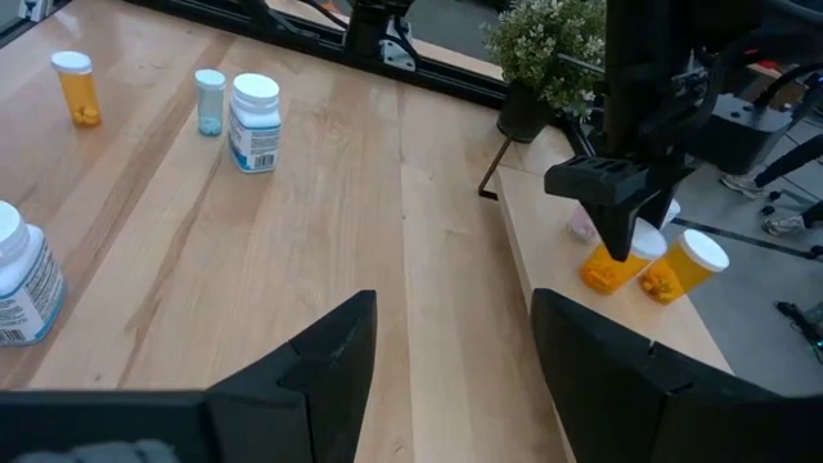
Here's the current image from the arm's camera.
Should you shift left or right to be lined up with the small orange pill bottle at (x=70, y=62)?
left

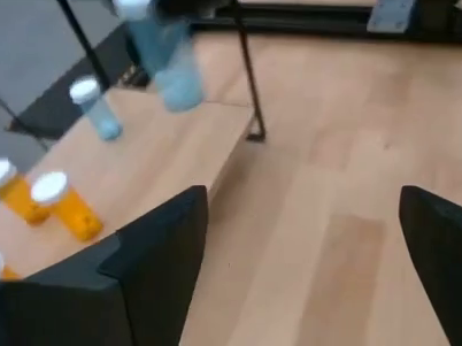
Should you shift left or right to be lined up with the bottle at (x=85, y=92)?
left

